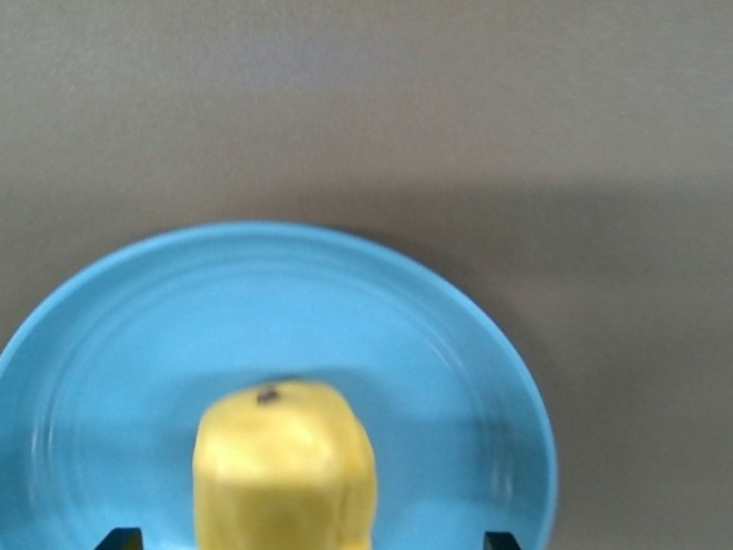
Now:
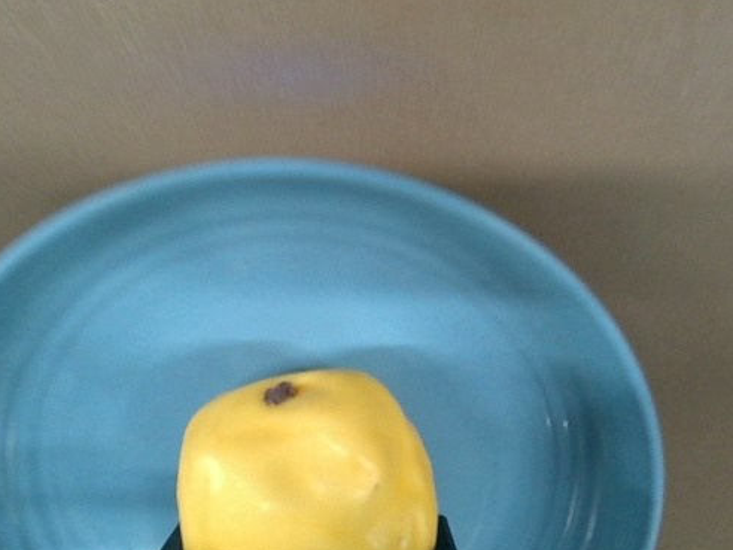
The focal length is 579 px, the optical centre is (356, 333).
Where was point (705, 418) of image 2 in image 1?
[603, 412]
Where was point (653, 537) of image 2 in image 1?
[551, 503]
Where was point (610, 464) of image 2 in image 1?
[518, 446]
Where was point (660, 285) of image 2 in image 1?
[559, 306]
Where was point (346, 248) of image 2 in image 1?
[311, 278]
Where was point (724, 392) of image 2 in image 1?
[617, 391]
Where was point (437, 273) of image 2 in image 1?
[380, 297]
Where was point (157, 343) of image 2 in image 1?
[168, 349]
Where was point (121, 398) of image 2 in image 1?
[140, 391]
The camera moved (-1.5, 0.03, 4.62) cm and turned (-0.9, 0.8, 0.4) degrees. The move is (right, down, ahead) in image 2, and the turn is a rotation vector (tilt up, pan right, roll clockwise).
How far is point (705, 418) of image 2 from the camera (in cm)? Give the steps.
In image 1: (603, 412)
Lens distortion: small
With the camera's turn undone = (603, 412) rotated by (0.9, -0.8, -0.4) degrees = (594, 401)
Parallax in x = 594 − 705 = -111 px
Pixels from centre = 594 − 356 = 238 px
Depth = (focal length × move right − pixels from centre × move ahead) / parallax = (579 × (-1.5) − 238 × 4.62) / (-111) = (-868.5 − 1099.56) / (-111) = -1968.06 / (-111) = 17.7 cm
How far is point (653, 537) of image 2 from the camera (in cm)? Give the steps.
In image 1: (551, 503)
Lens distortion: small
With the camera's turn undone = (551, 503) rotated by (0.9, -0.8, -0.4) degrees = (542, 491)
Parallax in x = 542 − 653 = -111 px
Pixels from centre = 542 − 356 = 186 px
Depth = (focal length × move right − pixels from centre × move ahead) / parallax = (579 × (-1.5) − 186 × 4.62) / (-111) = (-868.5 − 859.32) / (-111) = -1727.82 / (-111) = 15.6 cm
